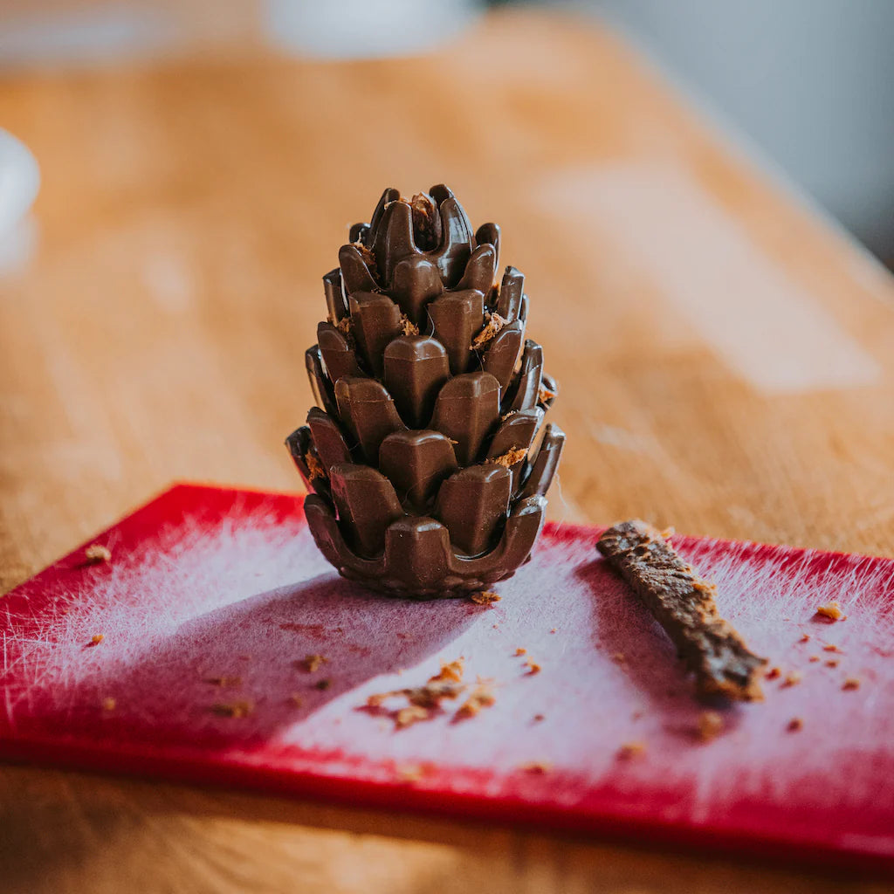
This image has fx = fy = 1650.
Give me a length estimate for the chocolate pinecone. [mm]
=> 107 millimeters
Teleop here, how wide is the chocolate bark stick so I can set the jaws? [mm]
=> 17 millimeters
Is the breadth of the chocolate pinecone smaller than 40 millimeters? Return a boolean.
=> false
In the actual world, the chocolate pinecone at <425, 408> is how far from the chocolate bark stick at <684, 610>? [mm]
=> 88 millimeters
Give the depth of the chocolate pinecone relative to the camera. [mm]
=> 439 millimeters
